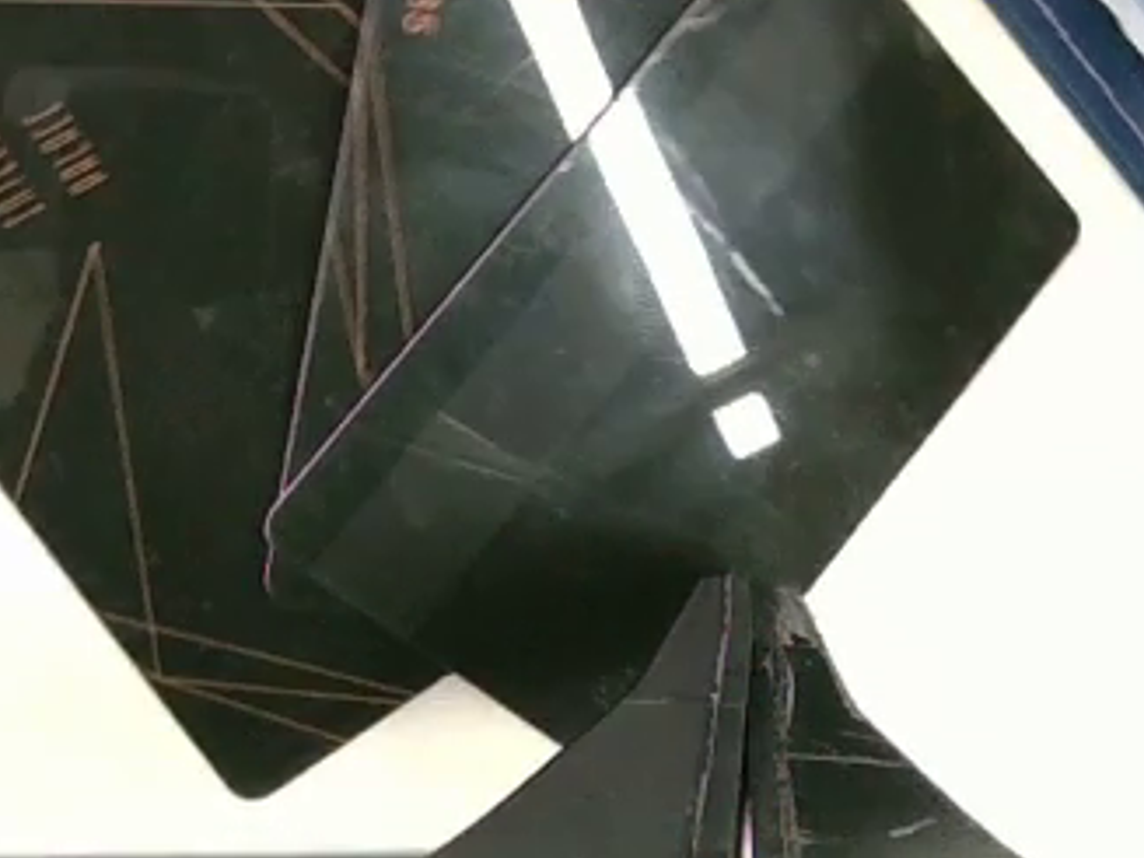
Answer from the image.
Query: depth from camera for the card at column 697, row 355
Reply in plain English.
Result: From the lens, the card at column 697, row 355 is about 14.5 cm away.
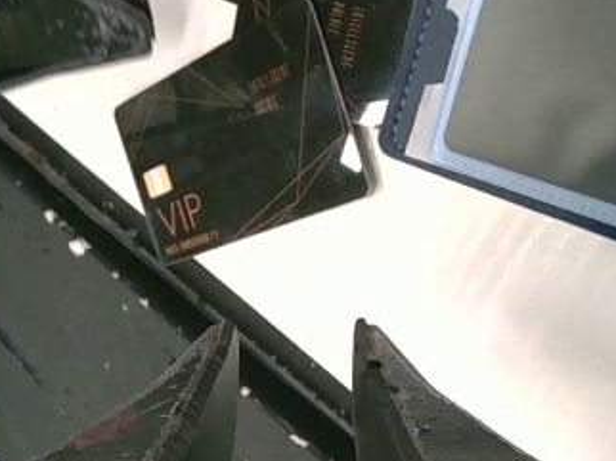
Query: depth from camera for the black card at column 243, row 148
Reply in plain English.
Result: From the lens, the black card at column 243, row 148 is about 21.4 cm away.
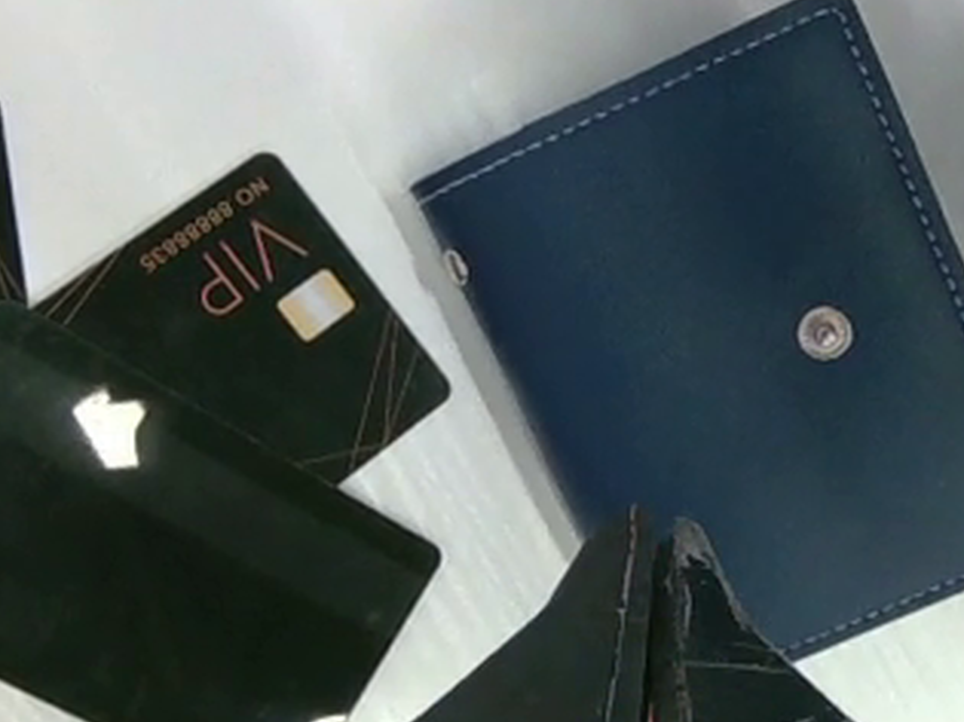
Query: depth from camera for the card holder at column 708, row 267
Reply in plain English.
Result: From the lens, the card holder at column 708, row 267 is about 19.9 cm away.
